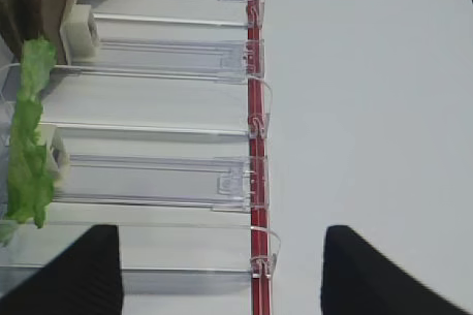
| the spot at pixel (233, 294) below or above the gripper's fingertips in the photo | Below |
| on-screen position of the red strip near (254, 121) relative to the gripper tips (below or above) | Above |
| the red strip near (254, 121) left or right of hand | Right |
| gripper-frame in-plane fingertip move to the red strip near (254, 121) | Right by 2.3 centimeters / down by 5.0 centimeters |
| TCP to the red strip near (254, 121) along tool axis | 24.3 centimeters |
